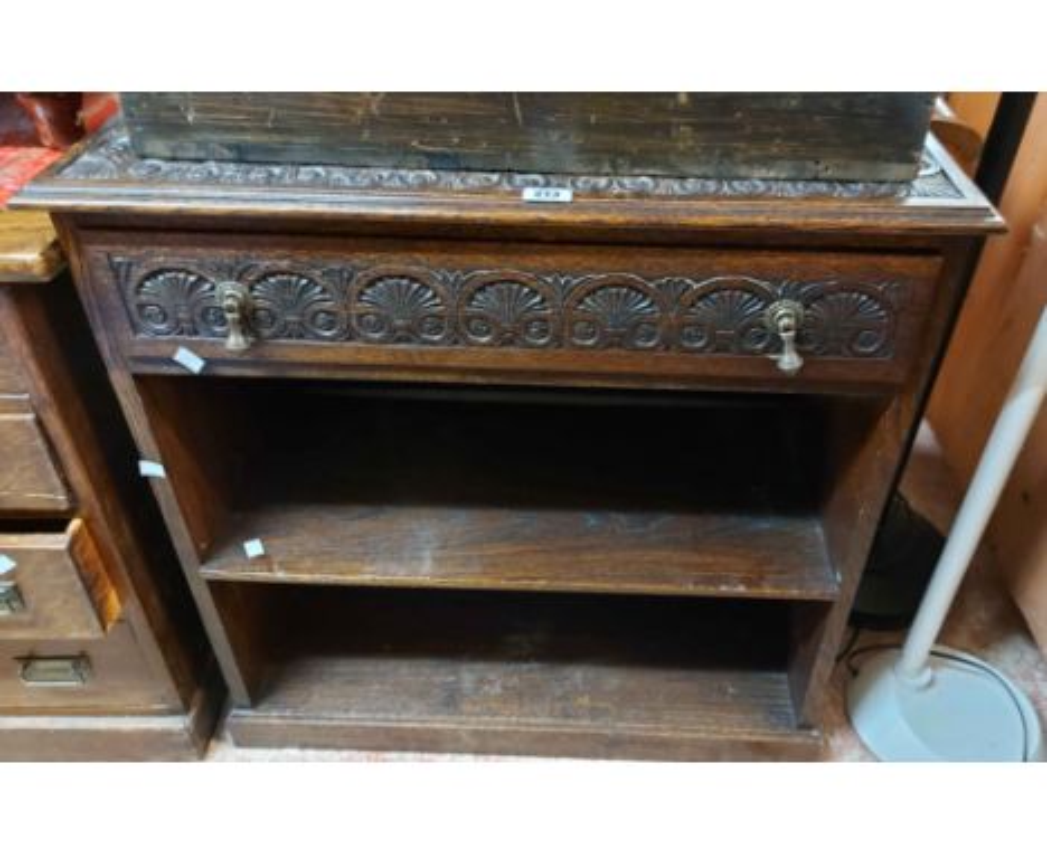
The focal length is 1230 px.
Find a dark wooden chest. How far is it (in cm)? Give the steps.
Position in the image: (553, 133)
Edge pixels: (130, 126), (922, 139)
Span in pixels = sqrt((922 - 130)**2 + (139 - 126)**2) = 792 px
Real span ~ 64.8 cm
Distance from the camera = focal length * real span / span in pixels = 1230 * 64.8 / 792 = 100.6 cm
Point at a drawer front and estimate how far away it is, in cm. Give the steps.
Position in the image: (524, 305)
Edge pixels: (101, 291), (920, 318)
Span in pixels = sqrt((920 - 101)**2 + (318 - 291)**2) = 819 px
Real span ~ 69.3 cm
Distance from the camera = focal length * real span / span in pixels = 1230 * 69.3 / 819 = 104.1 cm
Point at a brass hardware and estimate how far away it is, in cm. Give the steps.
Position in the image: (786, 331)
Edge pixels: (781, 300), (790, 374)
Span in pixels = sqrt((790 - 781)**2 + (374 - 300)**2) = 75 px
Real span ~ 6.1 cm
Distance from the camera = focal length * real span / span in pixels = 1230 * 6.1 / 75 = 100.0 cm
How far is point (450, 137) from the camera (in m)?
1.012
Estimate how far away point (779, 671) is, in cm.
148.8
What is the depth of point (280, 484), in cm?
137.3
